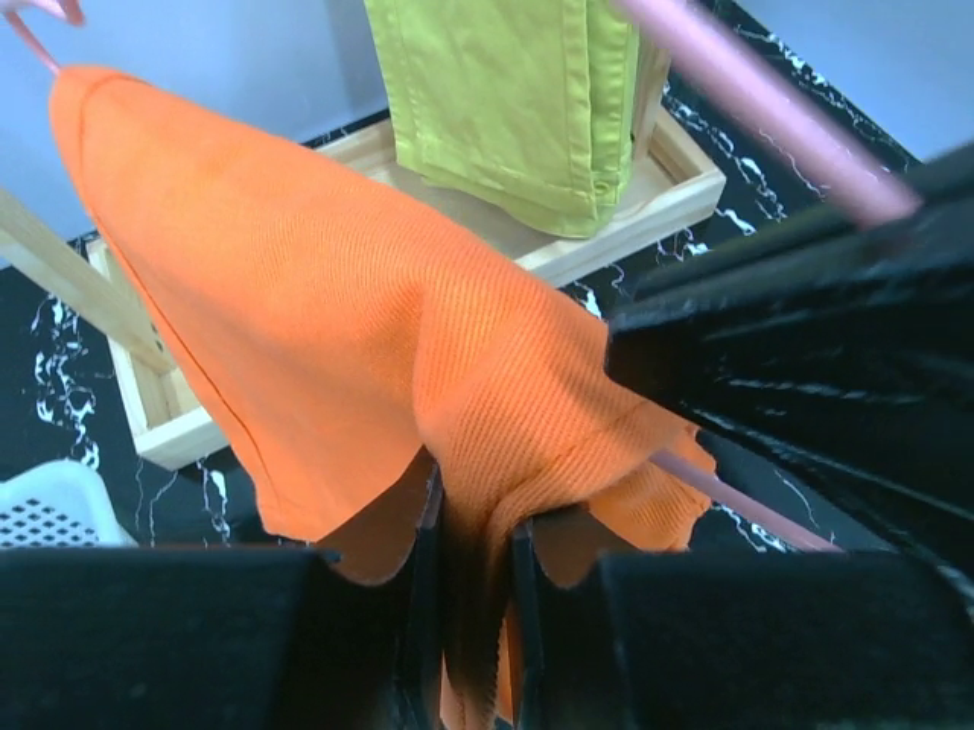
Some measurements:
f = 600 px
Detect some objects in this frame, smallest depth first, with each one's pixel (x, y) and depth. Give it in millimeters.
- green folded cloth: [521, 107], 400 mm
- white plastic basket: [64, 504], 429 mm
- wooden rack: [674, 186], 550 mm

